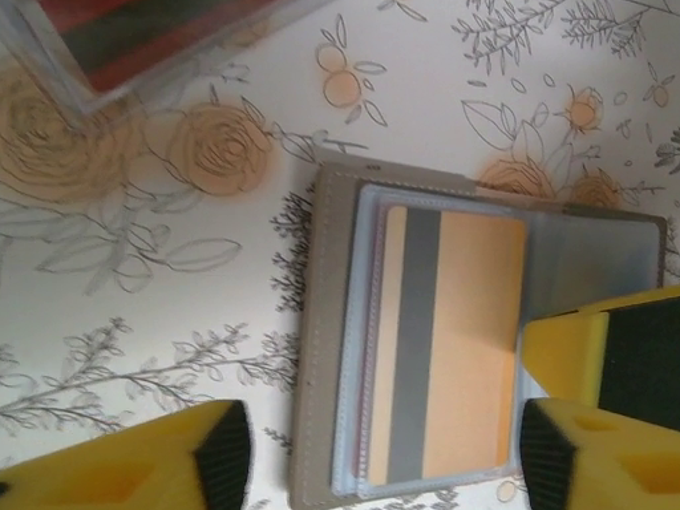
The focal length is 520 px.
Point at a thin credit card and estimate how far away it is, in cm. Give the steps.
Pixel: (442, 375)
Edge pixels: (437, 476), (455, 211)
Apparent size = √((455 − 437)² + (476 − 211)²) = 266 px
True size ≈ 8.6 cm
Distance from the camera = focal length × true size ÷ apparent size = 520 × 8.6 ÷ 266 = 16.8 cm
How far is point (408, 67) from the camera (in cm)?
17.4
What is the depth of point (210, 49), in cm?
14.7
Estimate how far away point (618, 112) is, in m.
0.216
